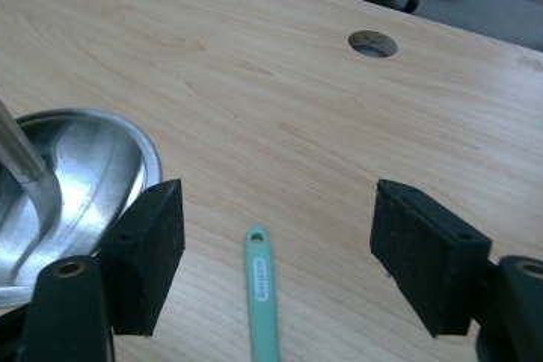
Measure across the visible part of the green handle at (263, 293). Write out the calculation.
Real span ≈ 1.4 cm
Edges: (247, 295), (274, 293)
Span in pixels = √((274 - 247)² + (295 - 293)²) = 27 px
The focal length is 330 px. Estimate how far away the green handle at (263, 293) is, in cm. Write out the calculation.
Depth = focal length · real span / span in pixels = 330 · 1.4 / 27 = 17.1 cm
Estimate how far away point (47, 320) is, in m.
0.05
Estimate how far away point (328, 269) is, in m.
0.19
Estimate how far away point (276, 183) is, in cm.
22.3
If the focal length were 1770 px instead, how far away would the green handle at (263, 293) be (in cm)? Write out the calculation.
Depth = focal length · real span / span in pixels = 1770 · 1.4 / 27 = 91.8 cm
